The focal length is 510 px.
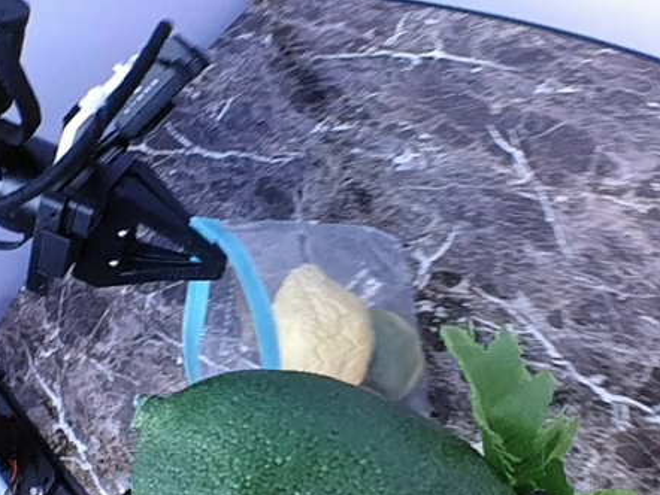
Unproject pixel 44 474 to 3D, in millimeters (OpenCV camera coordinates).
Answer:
(-306, 240, 450)

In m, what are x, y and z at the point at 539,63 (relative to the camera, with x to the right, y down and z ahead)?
(0.234, -0.208, 0.516)

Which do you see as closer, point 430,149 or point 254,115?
point 430,149

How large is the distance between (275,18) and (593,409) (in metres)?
0.66

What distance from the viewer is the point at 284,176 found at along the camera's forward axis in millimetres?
547

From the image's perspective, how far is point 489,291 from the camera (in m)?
0.41

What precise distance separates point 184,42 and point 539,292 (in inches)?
12.86

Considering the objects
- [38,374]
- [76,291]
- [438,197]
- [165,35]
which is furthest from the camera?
[76,291]

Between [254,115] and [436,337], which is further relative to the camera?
[254,115]

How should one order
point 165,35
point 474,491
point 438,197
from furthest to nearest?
point 438,197 → point 165,35 → point 474,491

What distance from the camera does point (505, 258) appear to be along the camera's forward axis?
423 mm

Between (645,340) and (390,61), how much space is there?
419mm

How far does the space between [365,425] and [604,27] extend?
2.012 ft

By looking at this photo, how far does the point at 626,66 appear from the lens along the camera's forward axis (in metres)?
0.48

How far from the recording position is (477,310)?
40.9 cm

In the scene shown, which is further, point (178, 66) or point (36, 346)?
point (36, 346)

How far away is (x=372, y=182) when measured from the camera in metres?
0.51

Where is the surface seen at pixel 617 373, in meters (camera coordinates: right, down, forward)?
(0.223, 0.097, 0.346)

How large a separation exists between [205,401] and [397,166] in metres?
0.45

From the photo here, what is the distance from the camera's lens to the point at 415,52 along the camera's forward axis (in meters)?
0.58

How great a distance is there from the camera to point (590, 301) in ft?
1.25

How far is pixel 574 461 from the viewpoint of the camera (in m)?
0.33

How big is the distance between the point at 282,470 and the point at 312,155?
1.629 feet
